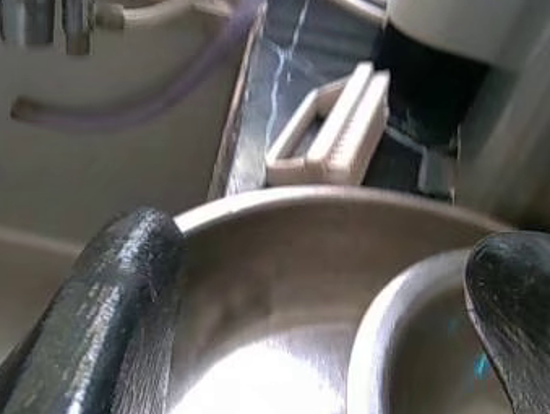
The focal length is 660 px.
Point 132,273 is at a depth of 0.074 m.
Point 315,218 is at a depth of 0.191 m.
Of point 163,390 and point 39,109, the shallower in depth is point 163,390.
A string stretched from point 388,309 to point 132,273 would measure 0.088 m.
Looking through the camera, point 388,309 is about 0.150 m away.
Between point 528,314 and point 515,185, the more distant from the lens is point 515,185.
